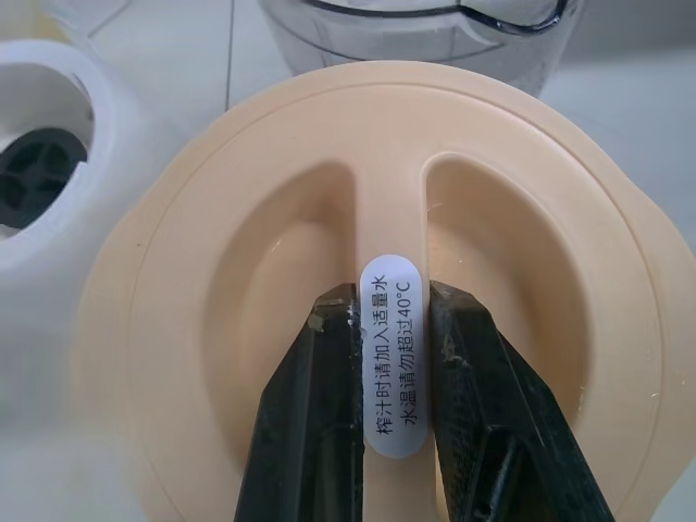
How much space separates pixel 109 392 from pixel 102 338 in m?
0.012

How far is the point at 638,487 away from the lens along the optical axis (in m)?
0.087

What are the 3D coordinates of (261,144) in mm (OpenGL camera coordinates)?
(-21, 30, -108)

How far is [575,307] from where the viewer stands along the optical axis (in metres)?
0.097

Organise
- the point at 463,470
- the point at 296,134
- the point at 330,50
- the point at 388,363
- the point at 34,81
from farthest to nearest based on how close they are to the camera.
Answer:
1. the point at 34,81
2. the point at 330,50
3. the point at 296,134
4. the point at 388,363
5. the point at 463,470

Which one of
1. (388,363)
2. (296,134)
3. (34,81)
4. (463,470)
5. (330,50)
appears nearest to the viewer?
(463,470)

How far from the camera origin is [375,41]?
12.6 cm

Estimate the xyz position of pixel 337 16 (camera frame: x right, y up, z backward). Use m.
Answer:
(-0.003, 0.070, -0.122)

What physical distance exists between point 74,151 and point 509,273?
17.4 centimetres

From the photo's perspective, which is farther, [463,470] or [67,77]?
[67,77]

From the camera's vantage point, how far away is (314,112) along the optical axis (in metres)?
0.109

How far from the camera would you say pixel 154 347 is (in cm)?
9.7

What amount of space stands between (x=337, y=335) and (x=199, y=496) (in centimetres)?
5.0

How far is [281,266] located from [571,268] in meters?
0.072

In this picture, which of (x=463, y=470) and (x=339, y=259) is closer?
(x=463, y=470)

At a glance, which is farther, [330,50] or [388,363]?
[330,50]

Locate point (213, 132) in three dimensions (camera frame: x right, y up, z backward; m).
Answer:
(-0.034, 0.033, -0.109)

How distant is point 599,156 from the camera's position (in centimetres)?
10.5

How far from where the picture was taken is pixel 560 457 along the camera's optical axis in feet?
0.187

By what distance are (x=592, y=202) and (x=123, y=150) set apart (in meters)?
0.152

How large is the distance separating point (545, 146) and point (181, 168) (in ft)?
0.300

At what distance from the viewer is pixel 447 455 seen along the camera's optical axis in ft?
0.244

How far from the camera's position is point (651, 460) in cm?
8.7
